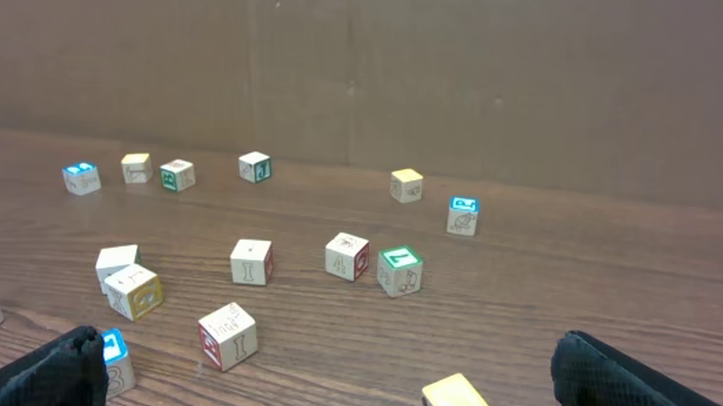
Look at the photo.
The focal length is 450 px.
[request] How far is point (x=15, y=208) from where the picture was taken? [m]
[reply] approximately 0.510 metres
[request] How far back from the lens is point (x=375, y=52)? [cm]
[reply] approximately 56.6 centimetres
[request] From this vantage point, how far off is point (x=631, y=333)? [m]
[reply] approximately 0.361 metres
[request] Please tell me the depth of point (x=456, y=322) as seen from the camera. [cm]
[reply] approximately 36.7 centimetres
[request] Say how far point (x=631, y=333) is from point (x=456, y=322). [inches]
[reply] approximately 5.3 inches
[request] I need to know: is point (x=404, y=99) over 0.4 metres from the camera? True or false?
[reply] true
